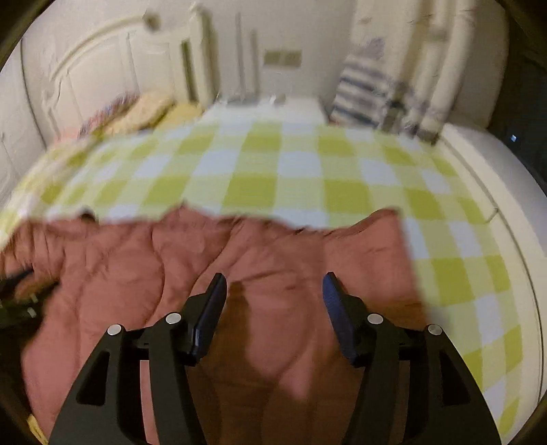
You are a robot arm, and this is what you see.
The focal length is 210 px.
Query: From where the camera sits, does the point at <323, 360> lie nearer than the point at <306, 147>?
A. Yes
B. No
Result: A
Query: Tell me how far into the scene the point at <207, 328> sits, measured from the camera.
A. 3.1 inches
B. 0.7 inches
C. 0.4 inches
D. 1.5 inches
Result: A
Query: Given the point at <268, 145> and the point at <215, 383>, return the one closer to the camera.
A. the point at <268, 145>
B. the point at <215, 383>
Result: B
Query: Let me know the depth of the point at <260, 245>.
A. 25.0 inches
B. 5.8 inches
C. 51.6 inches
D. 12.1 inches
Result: B
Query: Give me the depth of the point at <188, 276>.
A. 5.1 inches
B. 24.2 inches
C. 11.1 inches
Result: A
